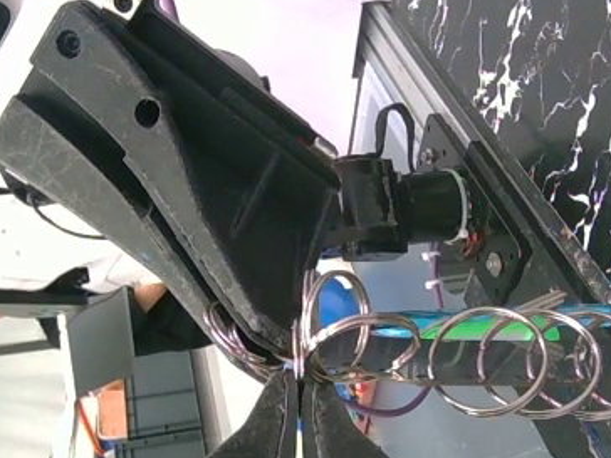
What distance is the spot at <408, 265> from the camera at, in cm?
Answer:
74.7
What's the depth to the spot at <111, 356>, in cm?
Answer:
118.1
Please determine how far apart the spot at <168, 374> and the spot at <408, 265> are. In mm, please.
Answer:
1939
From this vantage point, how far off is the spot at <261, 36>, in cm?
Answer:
78.2
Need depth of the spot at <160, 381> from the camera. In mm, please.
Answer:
2481
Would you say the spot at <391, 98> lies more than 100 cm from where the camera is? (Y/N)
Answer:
N
